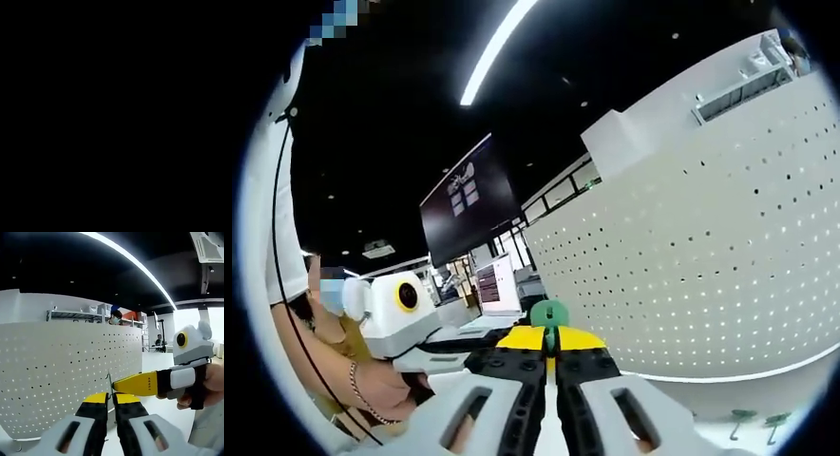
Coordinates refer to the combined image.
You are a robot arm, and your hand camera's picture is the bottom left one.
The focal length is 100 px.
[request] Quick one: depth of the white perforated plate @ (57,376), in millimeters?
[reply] Roughly 231 mm.
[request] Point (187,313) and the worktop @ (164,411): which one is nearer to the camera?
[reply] The worktop @ (164,411).
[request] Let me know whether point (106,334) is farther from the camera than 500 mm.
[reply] No.
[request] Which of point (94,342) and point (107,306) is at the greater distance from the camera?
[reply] Point (107,306).
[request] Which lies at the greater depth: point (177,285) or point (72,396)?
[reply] Point (177,285).
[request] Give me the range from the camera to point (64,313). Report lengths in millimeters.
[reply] Roughly 2185 mm.
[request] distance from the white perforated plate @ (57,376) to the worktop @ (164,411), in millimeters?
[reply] Roughly 434 mm.
